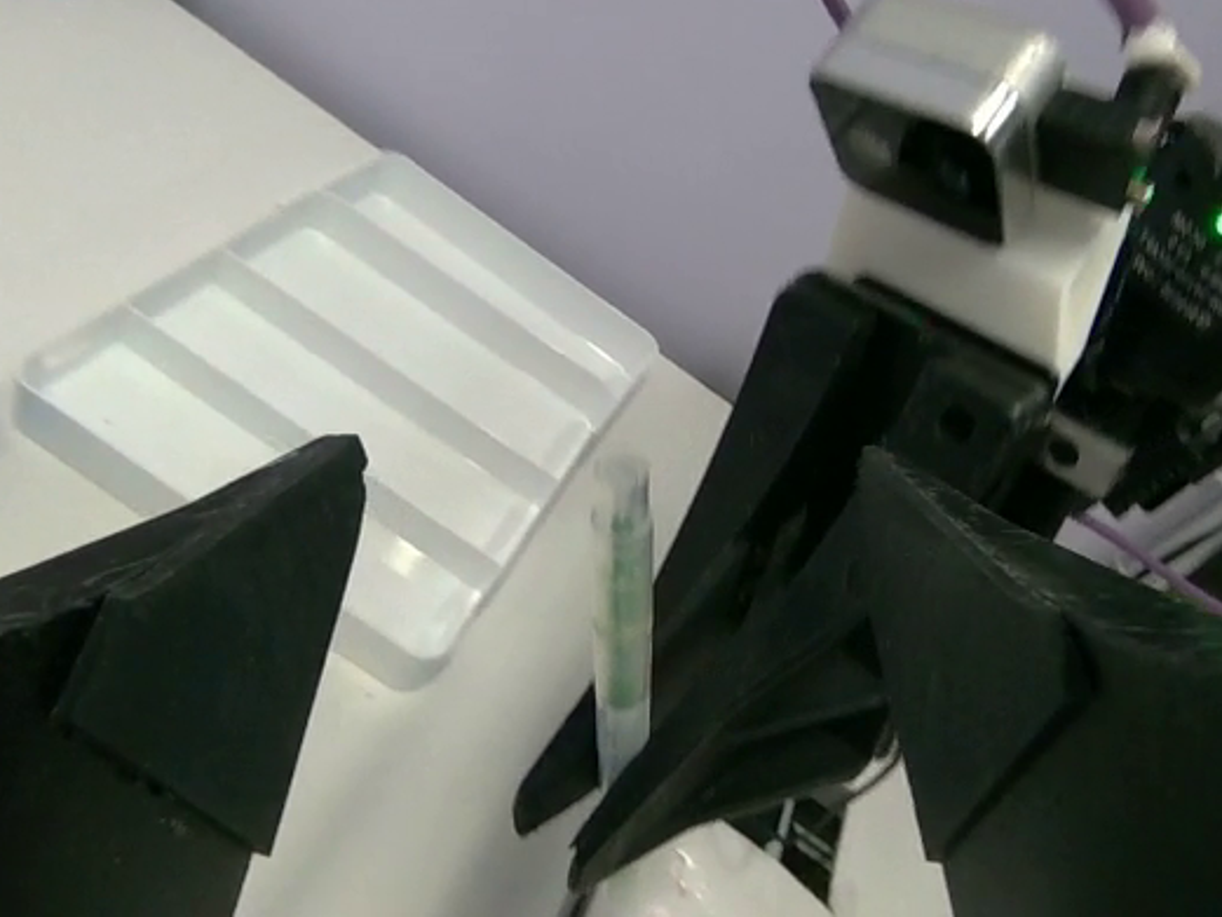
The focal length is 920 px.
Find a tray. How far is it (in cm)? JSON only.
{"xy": [376, 313], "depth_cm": 64.9}
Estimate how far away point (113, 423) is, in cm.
49.5
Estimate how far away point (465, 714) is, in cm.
48.2
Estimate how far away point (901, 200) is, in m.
0.192
